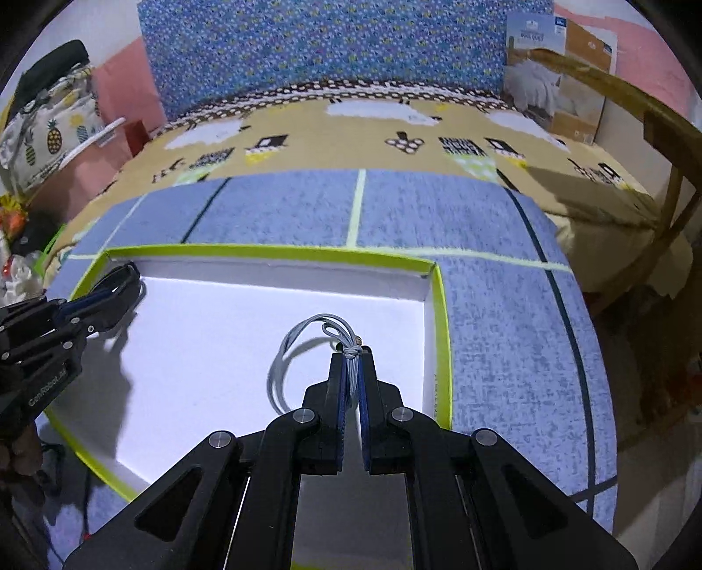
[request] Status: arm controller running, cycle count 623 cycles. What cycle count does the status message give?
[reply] The status message gives a cycle count of 623 cycles.
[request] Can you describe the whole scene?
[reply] A black gripper is holding a coiled grey cable above a shallow box with a white inside and a yellow-green rim, and another black gripper reaches in from the left. The box sits on a blue cloth with dark and pale lines. Behind it are a bed with a tan patterned cover, a wooden chair on the right and some bags and other items on the left.
[request] What is the distance between the camera and pixel (x=340, y=89)? A rough figure will do.
[reply] 0.87 meters
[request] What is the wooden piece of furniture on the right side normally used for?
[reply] Sitting on
[request] Pixel (x=302, y=468): more than 0.04 meters from the lens or not?
[reply] yes
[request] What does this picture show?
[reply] A black gripper holds a bundle of grey cable over a shallow white box with a green rim, with a bed in the background.
[request] which one closer to camera, the yellow patterned bedspread at (x=306, y=131) or pixel (x=303, y=522)?
[reply] pixel (x=303, y=522)
